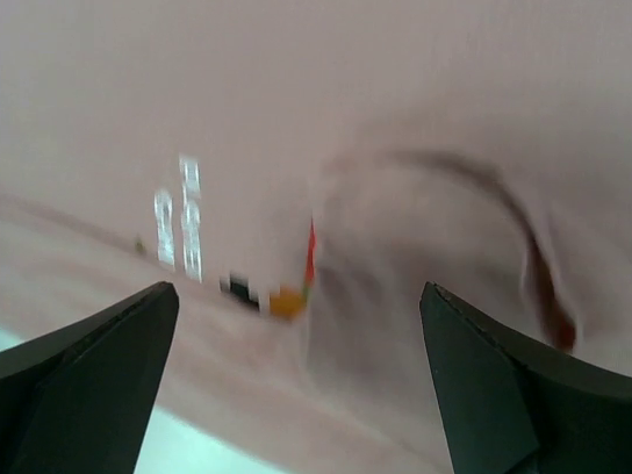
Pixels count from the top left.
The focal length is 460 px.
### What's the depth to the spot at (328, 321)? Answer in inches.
The depth is 9.8 in.

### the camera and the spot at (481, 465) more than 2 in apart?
Yes.

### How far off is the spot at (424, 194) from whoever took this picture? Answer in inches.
Approximately 8.1 in.

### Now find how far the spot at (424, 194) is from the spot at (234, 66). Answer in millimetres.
115 mm or so.

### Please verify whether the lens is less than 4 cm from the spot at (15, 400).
No.

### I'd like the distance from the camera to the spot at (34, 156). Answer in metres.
Approximately 0.315 m.

